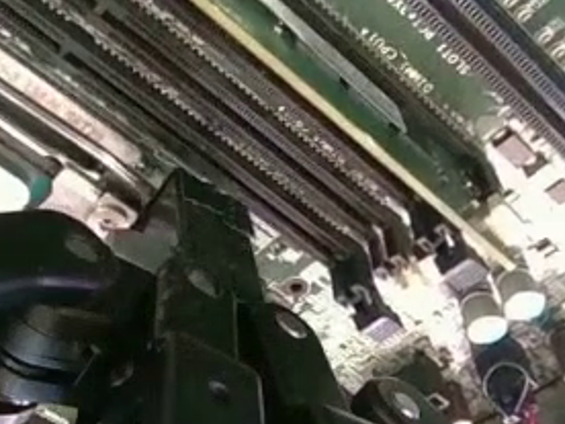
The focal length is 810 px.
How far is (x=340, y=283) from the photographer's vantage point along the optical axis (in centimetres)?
17.3

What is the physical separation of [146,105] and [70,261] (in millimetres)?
51

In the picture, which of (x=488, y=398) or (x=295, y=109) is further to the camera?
(x=488, y=398)

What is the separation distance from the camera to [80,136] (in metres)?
0.154

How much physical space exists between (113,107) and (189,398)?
0.256 feet

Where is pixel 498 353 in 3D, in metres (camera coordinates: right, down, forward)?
(0.049, 0.033, 0.196)

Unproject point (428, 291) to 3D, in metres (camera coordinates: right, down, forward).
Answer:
(0.027, 0.016, 0.162)

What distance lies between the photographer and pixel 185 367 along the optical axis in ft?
0.308

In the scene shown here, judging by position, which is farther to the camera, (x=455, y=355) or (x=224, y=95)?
(x=455, y=355)

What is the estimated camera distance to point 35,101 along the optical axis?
14.9cm

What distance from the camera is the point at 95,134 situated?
0.155 m

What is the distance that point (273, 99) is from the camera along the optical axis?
0.504 feet

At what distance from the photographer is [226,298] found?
4.92 inches

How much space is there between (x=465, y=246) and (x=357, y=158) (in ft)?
0.085

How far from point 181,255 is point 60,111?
0.134 feet

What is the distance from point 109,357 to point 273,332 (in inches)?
1.02

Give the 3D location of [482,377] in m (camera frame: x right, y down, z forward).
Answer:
(0.046, 0.039, 0.197)

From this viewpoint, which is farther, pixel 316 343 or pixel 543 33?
pixel 543 33

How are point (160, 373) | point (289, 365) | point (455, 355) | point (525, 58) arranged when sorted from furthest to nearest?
point (455, 355)
point (525, 58)
point (289, 365)
point (160, 373)

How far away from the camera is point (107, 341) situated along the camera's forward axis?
11.4cm

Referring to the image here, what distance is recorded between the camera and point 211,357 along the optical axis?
0.099m

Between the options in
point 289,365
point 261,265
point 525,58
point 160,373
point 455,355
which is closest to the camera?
point 160,373
